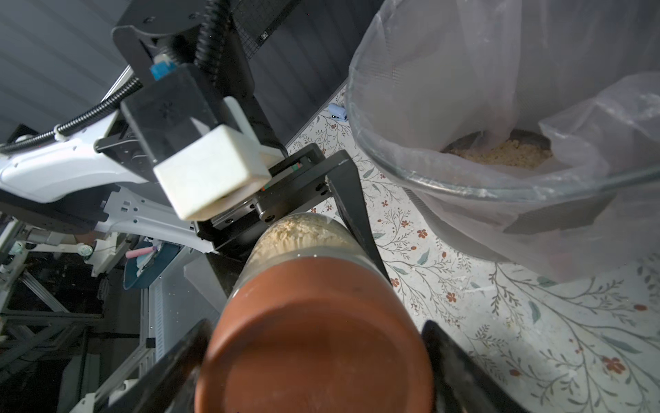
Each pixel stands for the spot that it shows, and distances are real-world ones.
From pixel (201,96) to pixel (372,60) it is 233 millimetres.
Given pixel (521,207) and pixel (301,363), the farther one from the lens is pixel (521,207).
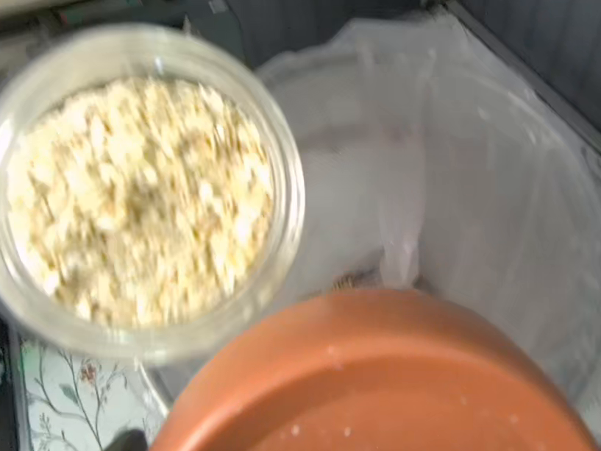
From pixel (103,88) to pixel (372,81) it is 237 millimetres.
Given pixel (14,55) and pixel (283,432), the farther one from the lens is pixel (14,55).
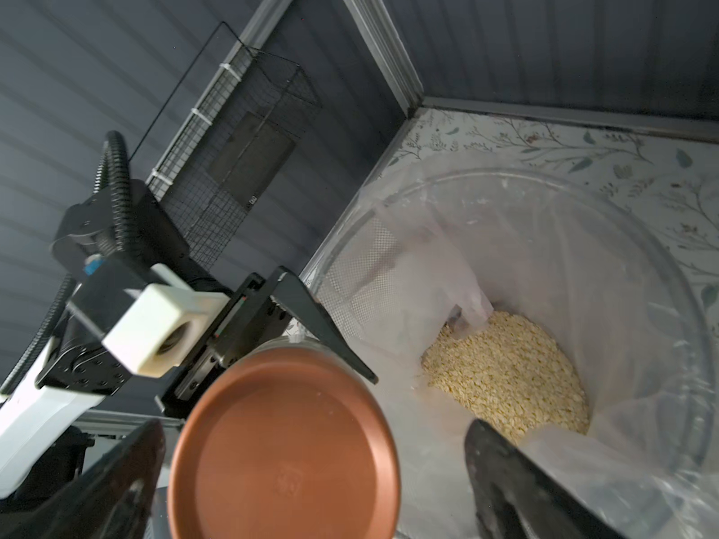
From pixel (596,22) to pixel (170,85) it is 612 millimetres.
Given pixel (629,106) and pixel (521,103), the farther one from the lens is pixel (521,103).
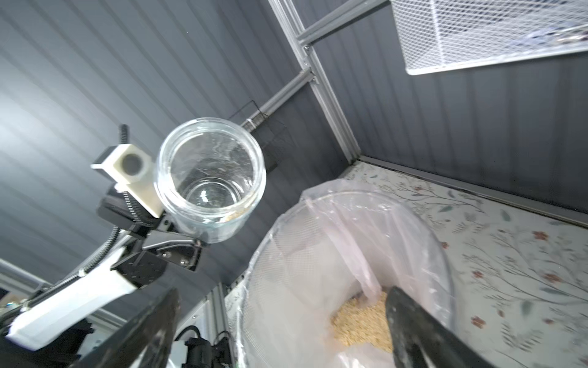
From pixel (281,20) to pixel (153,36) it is 365 millimetres.
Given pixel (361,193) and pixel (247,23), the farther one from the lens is pixel (247,23).
